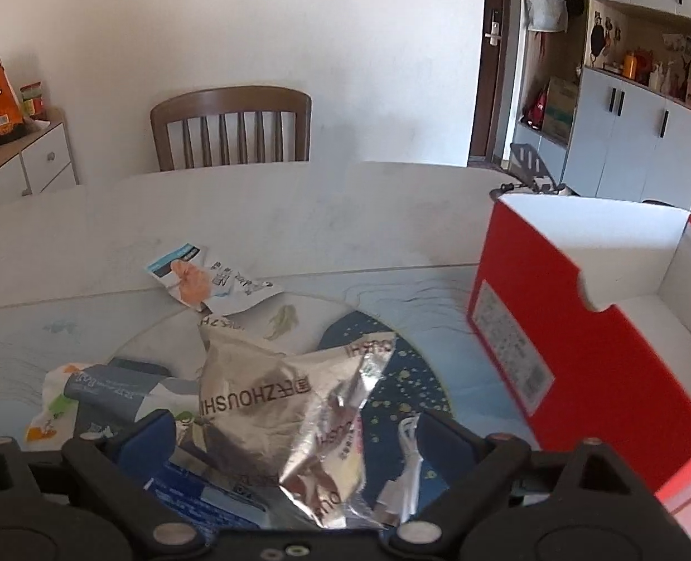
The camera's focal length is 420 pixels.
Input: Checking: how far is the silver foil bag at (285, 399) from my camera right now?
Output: 135 millimetres
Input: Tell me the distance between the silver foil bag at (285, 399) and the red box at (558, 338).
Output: 165 millimetres
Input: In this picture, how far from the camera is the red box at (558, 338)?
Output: 216 millimetres
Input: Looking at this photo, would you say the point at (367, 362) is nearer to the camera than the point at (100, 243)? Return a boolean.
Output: true
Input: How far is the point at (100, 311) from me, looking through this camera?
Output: 311 millimetres
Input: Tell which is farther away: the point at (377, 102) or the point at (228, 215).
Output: the point at (377, 102)
